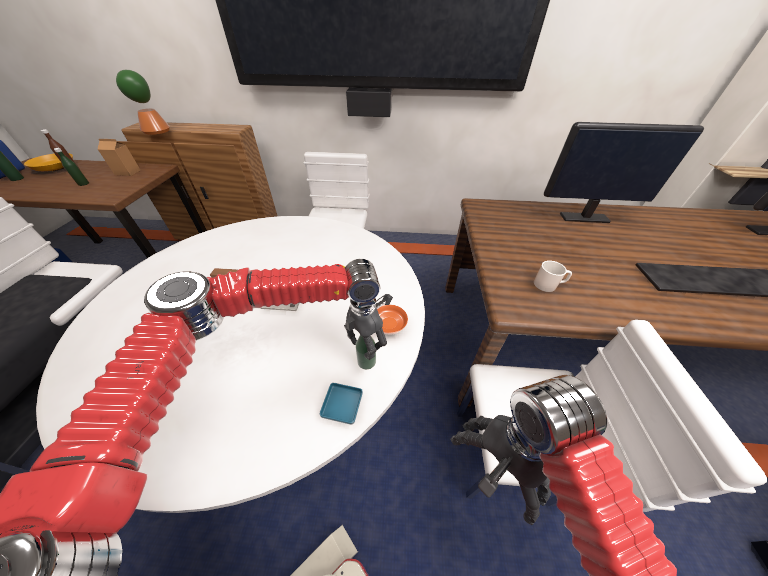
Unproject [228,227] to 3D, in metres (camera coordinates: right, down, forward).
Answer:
(-0.810, -0.315, 1.454)

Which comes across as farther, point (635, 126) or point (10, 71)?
point (10, 71)

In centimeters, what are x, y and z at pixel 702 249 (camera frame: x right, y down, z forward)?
(154.2, -18.6, 135.2)

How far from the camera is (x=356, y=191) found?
2059mm

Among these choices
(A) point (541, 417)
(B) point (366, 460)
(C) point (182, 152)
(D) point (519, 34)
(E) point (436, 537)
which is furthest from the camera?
(C) point (182, 152)

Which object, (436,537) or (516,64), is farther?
(516,64)

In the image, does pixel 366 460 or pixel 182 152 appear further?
pixel 182 152

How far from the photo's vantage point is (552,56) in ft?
5.91

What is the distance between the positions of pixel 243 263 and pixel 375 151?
155.7 cm

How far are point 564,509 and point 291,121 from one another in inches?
102.38

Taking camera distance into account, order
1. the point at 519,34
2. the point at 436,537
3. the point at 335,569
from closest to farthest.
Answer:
the point at 335,569
the point at 436,537
the point at 519,34

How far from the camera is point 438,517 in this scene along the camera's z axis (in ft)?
3.98

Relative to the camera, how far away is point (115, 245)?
2.61 m

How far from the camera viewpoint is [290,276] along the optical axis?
1.800 ft

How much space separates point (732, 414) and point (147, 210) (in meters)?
4.78

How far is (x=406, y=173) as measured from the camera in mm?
2397

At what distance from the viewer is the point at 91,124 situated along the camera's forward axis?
2316 mm

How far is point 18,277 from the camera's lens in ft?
5.03

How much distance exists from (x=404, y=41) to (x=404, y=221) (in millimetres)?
1333

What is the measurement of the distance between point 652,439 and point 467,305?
135.5cm

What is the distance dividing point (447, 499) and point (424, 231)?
2.15m

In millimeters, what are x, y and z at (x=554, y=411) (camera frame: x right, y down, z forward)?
(177, 129, 291)

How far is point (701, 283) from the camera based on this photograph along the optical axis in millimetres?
1152
